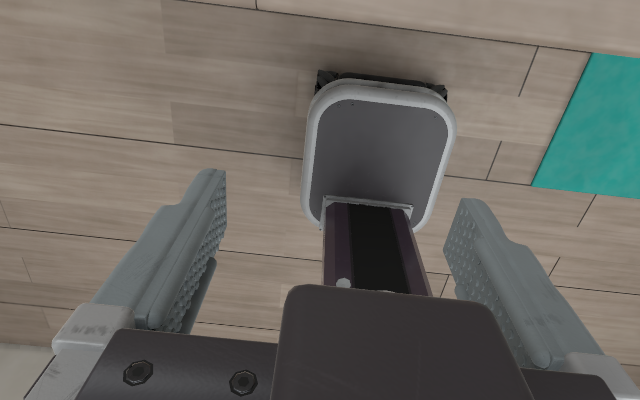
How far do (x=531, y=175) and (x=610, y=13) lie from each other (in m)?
1.064

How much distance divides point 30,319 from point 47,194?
0.780m

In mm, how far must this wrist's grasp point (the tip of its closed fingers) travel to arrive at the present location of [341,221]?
846

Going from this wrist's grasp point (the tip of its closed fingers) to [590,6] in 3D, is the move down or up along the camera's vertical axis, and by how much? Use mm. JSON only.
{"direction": "up", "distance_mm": 190}

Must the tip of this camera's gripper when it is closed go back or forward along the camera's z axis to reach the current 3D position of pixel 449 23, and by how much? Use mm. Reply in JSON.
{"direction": "forward", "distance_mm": 212}

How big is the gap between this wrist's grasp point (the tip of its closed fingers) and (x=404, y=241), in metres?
0.831

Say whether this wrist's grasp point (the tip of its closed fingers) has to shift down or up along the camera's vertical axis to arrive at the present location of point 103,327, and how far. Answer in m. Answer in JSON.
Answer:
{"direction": "down", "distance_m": 0.022}

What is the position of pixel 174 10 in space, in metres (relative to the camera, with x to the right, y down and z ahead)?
(-0.418, -0.544, 1.076)

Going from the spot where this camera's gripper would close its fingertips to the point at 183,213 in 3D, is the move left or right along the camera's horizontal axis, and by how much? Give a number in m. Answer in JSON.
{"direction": "left", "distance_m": 0.052}

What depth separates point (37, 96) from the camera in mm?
1220

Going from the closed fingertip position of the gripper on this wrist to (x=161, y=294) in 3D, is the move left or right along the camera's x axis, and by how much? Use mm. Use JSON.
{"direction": "left", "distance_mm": 47}

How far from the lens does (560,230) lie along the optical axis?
1.432m

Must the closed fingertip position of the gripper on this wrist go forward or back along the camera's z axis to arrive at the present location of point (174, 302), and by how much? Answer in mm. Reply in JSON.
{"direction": "back", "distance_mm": 54}

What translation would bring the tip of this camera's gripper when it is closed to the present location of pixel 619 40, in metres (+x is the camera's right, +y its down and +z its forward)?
(0.290, -0.164, 0.215)

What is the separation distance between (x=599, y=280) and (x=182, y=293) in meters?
1.906

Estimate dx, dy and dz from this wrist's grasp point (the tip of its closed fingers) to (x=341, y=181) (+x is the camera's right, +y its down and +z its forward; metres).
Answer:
(0.053, -0.058, 0.912)

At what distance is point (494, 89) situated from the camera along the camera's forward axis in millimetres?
1165

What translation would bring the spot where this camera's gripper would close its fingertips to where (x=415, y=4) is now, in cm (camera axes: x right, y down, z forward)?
(8.4, -19.4, 20.4)

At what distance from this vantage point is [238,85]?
1.182 metres

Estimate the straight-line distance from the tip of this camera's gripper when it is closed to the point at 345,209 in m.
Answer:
0.899
